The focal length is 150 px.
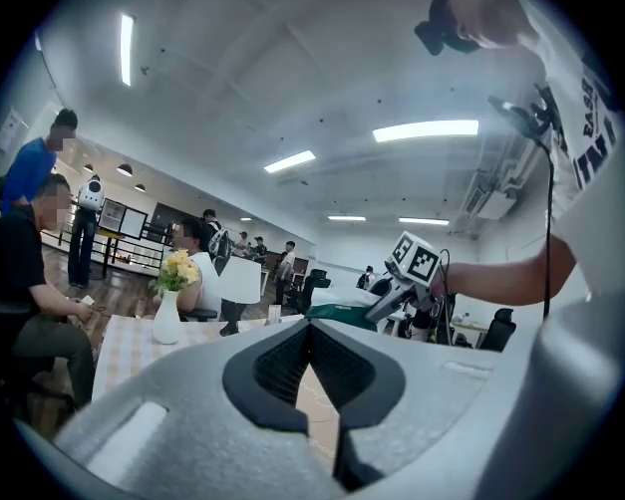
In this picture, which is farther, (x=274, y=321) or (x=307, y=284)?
(x=307, y=284)

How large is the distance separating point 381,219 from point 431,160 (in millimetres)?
2718

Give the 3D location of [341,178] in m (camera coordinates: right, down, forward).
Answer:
(0.739, -1.817, 3.583)

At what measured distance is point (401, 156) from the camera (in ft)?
7.96

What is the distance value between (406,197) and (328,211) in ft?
8.90

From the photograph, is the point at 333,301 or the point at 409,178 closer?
the point at 333,301

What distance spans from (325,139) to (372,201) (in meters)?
2.26

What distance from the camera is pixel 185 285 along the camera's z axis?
16.59 inches

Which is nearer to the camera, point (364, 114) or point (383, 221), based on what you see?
point (364, 114)

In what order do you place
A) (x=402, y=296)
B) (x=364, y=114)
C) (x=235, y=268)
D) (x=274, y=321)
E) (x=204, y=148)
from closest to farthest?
(x=402, y=296) < (x=235, y=268) < (x=274, y=321) < (x=364, y=114) < (x=204, y=148)

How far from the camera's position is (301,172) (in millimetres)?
3731

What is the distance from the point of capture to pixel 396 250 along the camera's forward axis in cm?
29.2

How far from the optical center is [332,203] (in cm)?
480.0

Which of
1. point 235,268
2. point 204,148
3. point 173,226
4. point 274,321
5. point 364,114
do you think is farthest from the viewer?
point 173,226

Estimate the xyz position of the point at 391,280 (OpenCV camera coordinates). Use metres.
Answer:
(0.174, 0.068, 0.309)

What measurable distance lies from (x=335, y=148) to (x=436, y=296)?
3338mm

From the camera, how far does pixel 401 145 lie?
219.4cm

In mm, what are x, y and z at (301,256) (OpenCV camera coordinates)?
(-446, 264, 6072)

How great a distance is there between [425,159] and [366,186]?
1.57m

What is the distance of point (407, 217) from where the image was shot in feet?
11.18

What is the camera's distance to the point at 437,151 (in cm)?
195.5

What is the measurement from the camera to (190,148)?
234.9 centimetres

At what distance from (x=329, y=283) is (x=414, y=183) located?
2.96 m
